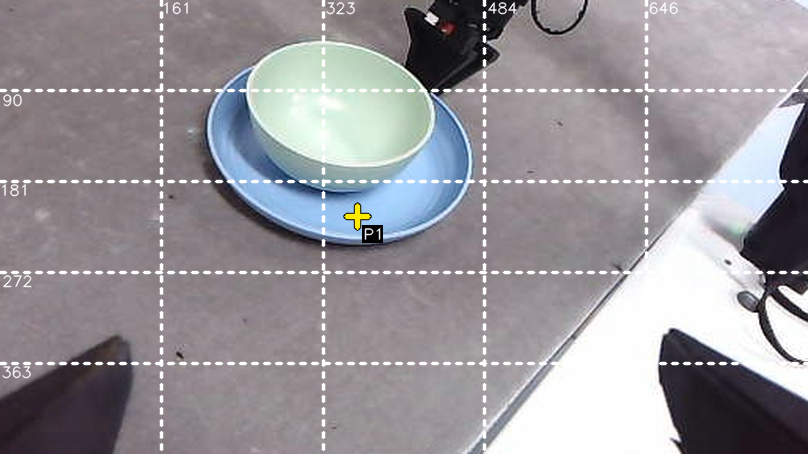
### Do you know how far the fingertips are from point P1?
15.2 in

